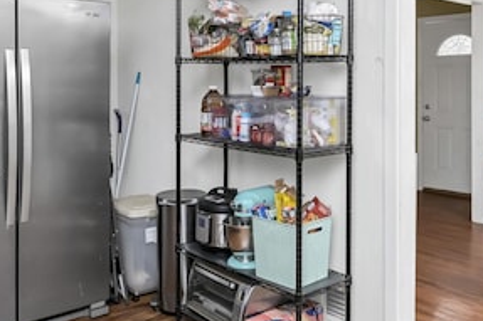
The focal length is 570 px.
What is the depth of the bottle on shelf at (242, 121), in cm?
288.7
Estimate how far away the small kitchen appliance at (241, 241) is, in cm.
292.4
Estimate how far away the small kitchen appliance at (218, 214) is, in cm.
310.7
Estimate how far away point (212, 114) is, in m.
3.152
